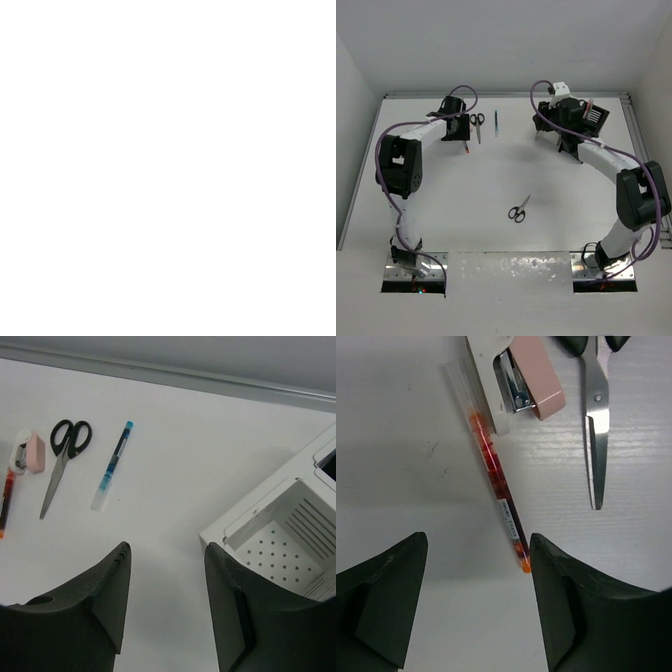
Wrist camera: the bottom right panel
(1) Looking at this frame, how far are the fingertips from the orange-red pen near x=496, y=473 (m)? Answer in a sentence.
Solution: Measured from the fingertips, the orange-red pen near x=496, y=473 is 0.044 m away.
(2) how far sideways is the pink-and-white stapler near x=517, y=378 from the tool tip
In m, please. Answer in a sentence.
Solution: The lateral offset of the pink-and-white stapler near x=517, y=378 from the gripper fingertips is 0.022 m right.
